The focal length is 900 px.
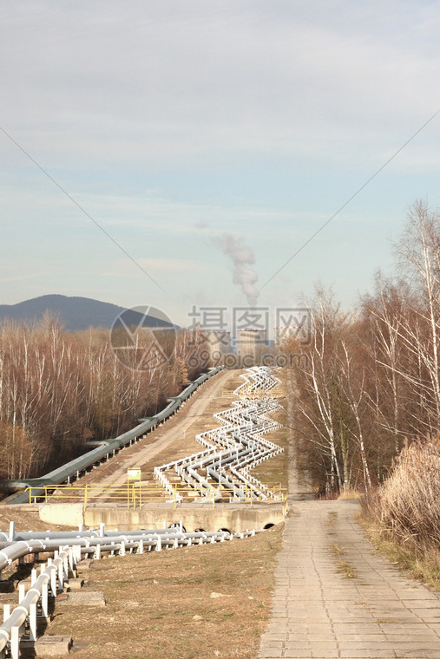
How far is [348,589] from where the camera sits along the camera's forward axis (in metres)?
13.3

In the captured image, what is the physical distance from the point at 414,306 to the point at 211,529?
14.5m

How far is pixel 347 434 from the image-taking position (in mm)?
44006

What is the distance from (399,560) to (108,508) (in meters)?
19.1

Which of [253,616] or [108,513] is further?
[108,513]

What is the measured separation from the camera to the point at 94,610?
12186 mm

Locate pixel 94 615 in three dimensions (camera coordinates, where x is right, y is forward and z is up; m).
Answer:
(-1.65, 11.79, -3.76)

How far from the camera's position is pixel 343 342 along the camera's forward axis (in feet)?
143

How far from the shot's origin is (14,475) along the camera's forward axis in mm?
55043

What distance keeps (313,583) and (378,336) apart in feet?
100

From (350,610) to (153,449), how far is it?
54613mm

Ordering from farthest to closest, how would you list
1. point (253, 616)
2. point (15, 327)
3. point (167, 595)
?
point (15, 327), point (167, 595), point (253, 616)

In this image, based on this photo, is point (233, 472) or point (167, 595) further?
point (233, 472)

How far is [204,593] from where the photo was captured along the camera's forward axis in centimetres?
1369

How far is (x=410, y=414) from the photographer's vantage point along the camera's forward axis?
106 feet

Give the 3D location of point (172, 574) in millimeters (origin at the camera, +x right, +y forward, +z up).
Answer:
(-866, 16289, -4451)

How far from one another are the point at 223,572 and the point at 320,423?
29.2 metres

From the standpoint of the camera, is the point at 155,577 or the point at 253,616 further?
the point at 155,577

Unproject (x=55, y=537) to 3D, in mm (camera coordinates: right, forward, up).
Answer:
(-4127, 22455, -5207)

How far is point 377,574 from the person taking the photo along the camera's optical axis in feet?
48.9

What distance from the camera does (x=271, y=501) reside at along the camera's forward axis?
35.7m

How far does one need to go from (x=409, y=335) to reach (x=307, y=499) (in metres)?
13.2

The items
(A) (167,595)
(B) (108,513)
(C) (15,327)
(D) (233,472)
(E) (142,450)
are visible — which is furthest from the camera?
(C) (15,327)
